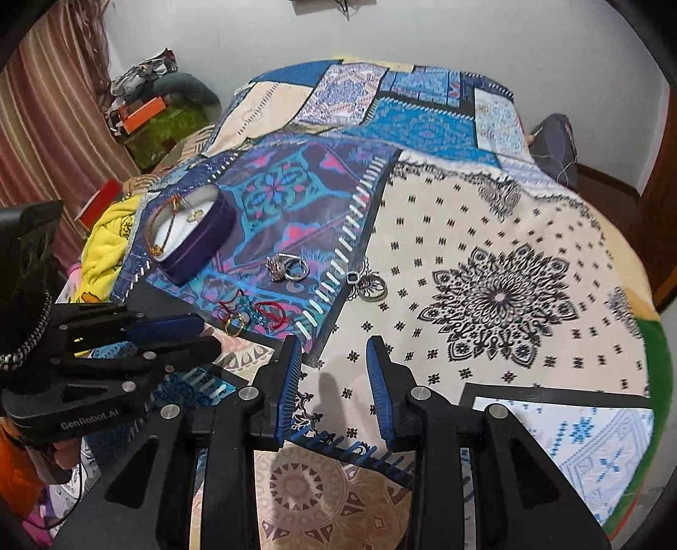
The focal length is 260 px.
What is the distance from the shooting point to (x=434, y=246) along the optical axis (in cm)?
19.1

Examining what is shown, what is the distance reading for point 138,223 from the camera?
37.0cm

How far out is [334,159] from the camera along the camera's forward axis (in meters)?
0.250

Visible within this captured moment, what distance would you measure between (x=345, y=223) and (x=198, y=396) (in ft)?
0.566

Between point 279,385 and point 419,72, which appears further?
point 419,72

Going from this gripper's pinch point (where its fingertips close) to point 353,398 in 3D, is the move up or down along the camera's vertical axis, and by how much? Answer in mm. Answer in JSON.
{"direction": "down", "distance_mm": 34}

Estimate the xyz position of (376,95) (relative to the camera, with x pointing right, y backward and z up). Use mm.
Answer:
(105, -481, 420)

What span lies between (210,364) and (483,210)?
0.246 m

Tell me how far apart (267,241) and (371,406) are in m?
0.156

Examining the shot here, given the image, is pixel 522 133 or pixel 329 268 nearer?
pixel 329 268

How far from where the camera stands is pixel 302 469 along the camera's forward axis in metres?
0.116

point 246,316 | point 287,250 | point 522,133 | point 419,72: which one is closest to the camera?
point 246,316

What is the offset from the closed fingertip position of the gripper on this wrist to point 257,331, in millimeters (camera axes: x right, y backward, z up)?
(-52, -46, 0)

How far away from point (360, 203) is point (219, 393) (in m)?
0.181

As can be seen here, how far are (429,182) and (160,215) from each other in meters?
0.276

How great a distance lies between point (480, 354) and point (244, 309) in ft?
0.531

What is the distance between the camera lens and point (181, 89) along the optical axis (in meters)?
1.084

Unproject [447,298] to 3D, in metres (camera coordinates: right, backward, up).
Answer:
(0.079, -0.164, -0.013)

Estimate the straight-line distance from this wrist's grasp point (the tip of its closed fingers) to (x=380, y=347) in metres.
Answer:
0.031

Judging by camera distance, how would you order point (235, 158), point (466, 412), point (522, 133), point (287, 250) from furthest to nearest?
point (522, 133), point (235, 158), point (287, 250), point (466, 412)

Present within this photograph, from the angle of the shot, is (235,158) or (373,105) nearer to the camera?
(235,158)

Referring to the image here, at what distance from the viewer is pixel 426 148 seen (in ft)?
1.127

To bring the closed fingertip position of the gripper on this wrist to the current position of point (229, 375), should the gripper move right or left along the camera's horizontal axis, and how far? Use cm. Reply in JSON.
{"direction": "left", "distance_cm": 6.8}

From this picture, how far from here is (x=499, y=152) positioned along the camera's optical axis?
355 mm

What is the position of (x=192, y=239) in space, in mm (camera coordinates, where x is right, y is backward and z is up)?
(-117, -199, 34)

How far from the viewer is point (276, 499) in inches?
4.11

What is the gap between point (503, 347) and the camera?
11.2cm
